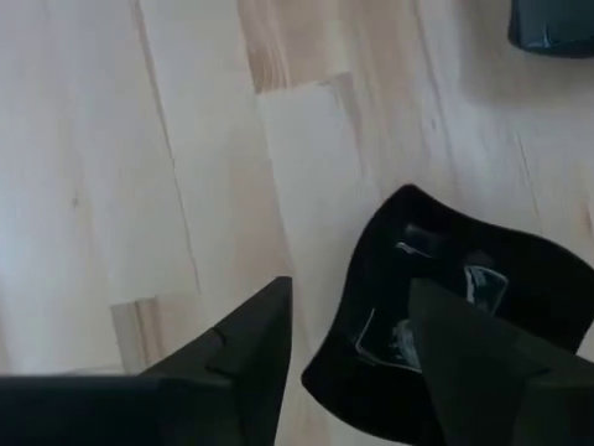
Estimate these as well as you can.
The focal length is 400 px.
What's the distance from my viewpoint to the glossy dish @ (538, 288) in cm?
Roughly 14.3 cm.
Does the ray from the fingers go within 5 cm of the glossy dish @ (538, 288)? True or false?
False.
